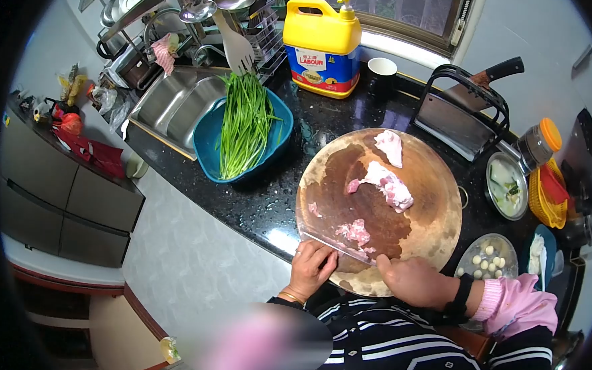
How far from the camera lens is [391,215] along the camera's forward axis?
0.40 m

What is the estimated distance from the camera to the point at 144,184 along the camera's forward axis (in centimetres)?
162.5

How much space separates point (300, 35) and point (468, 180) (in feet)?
1.87

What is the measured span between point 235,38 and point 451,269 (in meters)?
0.78

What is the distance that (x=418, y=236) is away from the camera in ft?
1.21

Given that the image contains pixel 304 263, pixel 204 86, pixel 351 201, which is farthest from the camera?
pixel 204 86

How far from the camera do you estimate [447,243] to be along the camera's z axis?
1.126 ft

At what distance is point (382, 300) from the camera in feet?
1.02

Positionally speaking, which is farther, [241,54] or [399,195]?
[241,54]

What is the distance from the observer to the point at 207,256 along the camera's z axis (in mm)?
1316

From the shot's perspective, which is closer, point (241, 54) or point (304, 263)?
point (304, 263)

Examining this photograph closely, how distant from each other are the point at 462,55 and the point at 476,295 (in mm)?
536

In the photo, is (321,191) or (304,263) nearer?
(304,263)

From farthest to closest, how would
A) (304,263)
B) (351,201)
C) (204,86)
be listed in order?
(204,86), (351,201), (304,263)

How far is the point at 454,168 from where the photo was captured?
42.9cm

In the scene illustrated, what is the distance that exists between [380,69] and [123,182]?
2.58 m

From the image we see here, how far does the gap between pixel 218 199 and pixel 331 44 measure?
1.592ft

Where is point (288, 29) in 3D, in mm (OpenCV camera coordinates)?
(-27, -390, 412)

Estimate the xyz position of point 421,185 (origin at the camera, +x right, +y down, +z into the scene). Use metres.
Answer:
(0.281, 0.002, 0.405)

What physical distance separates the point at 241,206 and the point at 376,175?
0.33m

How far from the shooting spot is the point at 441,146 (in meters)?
0.46

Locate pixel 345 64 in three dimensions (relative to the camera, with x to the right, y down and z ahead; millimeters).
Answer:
(115, -294, 431)

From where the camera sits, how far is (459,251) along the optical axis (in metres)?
0.36
